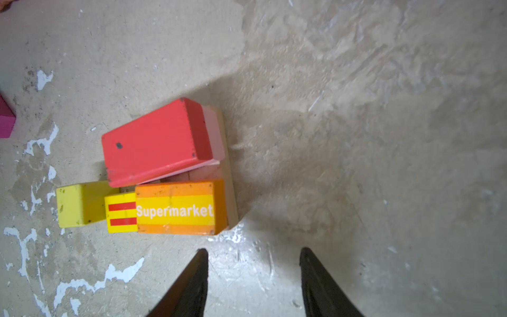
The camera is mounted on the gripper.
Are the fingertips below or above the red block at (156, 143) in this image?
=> The fingertips appear below the red block at (156, 143) in the image.
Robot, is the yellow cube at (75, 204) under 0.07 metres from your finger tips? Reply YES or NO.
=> NO
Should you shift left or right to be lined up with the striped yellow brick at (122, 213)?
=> Looks like left.
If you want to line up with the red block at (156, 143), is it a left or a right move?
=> For the red block at (156, 143), it's left.
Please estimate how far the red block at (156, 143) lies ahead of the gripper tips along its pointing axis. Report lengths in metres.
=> Close to 0.021 metres.
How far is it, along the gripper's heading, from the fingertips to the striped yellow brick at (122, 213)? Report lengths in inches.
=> 1.7 inches along the approach axis.
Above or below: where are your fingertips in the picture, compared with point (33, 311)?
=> In the picture, the fingertips are above point (33, 311).
